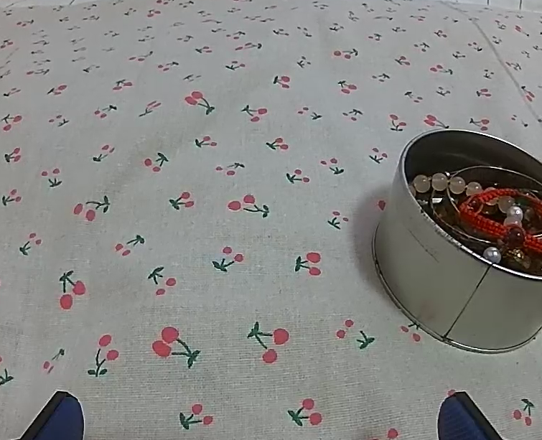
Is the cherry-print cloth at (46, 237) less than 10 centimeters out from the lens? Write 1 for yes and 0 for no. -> 0
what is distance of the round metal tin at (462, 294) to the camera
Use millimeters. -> 156
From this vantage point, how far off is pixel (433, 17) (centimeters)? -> 37.9
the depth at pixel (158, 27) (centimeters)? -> 36.1
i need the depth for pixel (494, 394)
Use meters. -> 0.153
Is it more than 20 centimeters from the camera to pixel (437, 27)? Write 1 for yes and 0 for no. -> 1
